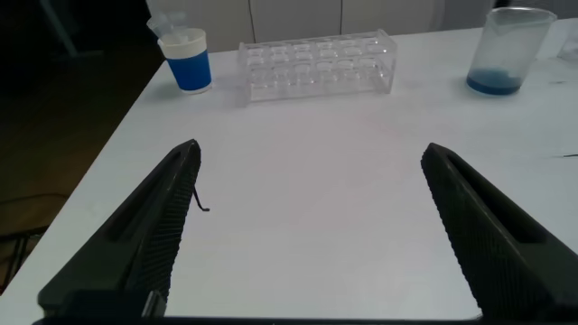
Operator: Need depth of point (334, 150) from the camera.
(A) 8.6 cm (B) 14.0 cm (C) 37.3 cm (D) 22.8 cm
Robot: (C) 37.3 cm
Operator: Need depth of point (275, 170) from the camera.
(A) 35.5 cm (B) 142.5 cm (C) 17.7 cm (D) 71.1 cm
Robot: (A) 35.5 cm
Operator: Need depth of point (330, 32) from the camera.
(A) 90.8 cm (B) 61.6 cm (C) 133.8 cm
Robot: (C) 133.8 cm
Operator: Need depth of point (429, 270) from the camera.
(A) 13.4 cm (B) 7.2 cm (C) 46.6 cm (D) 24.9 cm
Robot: (D) 24.9 cm
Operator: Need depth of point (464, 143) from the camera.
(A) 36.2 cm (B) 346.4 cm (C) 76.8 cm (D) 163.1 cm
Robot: (A) 36.2 cm
